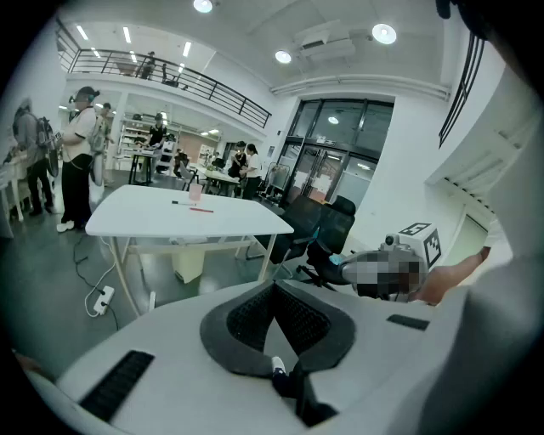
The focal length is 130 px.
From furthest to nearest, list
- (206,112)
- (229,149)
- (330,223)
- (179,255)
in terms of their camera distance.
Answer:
(229,149) → (206,112) → (330,223) → (179,255)

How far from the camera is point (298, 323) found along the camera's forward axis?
6.8 cm

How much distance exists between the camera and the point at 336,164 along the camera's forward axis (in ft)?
11.466

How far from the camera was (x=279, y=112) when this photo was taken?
14.944 ft

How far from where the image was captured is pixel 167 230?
0.438 metres

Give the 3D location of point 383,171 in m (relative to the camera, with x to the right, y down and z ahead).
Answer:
(2.614, -1.076, 2.399)

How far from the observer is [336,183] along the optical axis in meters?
3.485

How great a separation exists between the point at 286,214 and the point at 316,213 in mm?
360

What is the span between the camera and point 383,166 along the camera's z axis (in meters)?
2.392

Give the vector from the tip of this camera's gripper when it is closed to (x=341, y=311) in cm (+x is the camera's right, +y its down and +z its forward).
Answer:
(2.6, -0.5, -5.8)

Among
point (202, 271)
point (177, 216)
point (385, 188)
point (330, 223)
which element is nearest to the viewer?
point (177, 216)

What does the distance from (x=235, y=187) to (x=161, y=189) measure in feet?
5.571

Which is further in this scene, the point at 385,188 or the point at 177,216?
the point at 385,188

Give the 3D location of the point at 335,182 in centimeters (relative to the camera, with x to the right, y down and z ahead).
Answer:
(182.6, -101.1, 350.4)

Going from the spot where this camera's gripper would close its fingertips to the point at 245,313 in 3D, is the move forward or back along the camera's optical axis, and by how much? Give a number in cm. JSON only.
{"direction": "back", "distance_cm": 4.7}

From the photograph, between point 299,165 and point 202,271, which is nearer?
point 202,271

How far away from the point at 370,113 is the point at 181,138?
23.305ft

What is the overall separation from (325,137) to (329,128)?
1.150 feet

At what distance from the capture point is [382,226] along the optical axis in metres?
2.439

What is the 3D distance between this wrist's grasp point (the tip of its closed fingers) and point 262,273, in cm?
121.0

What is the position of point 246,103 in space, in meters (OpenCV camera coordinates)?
(-1.019, -4.426, 4.006)

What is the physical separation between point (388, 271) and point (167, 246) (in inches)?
42.53

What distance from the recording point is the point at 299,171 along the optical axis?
14.165 feet

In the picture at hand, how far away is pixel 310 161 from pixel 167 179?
4.688 meters

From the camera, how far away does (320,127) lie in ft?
12.590

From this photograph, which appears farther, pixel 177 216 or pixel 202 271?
pixel 202 271

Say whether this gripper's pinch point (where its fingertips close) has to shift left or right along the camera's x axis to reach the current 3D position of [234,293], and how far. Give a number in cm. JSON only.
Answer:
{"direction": "left", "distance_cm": 3.3}
